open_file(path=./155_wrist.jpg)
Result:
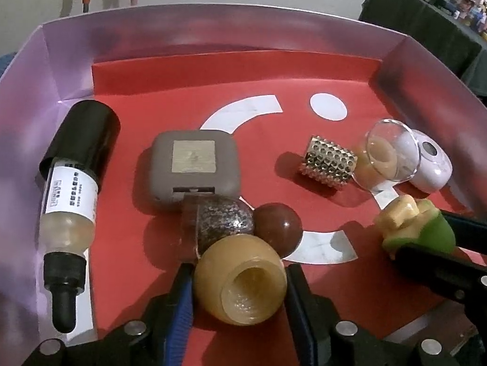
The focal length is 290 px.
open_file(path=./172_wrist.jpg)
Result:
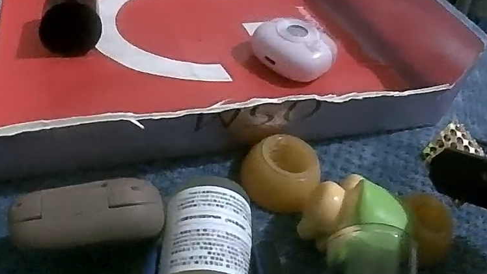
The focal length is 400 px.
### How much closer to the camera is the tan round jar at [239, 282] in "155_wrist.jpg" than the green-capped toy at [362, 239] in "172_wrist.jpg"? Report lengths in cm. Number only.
2.9

